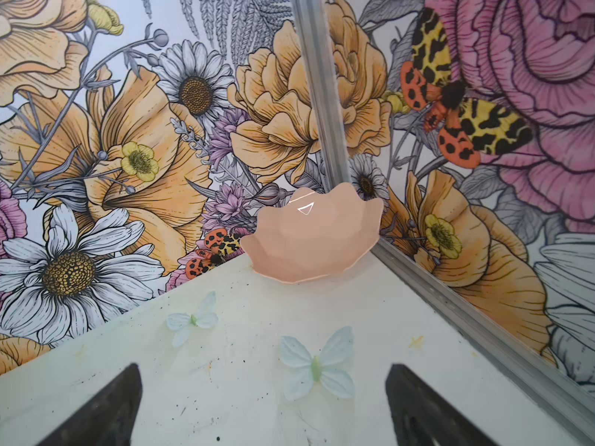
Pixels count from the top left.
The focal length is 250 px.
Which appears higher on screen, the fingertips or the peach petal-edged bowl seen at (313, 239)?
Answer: In the camera image, the peach petal-edged bowl seen at (313, 239) appears higher than the fingertips.
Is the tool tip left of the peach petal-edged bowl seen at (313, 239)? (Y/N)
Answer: Y
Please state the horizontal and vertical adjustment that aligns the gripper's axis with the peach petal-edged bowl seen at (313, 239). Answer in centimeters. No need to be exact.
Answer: The gripper should go 10 centimeters right and 14 centimeters down.
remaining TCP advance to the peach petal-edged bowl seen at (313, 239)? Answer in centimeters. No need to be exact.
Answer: 38 centimeters along the approach axis.
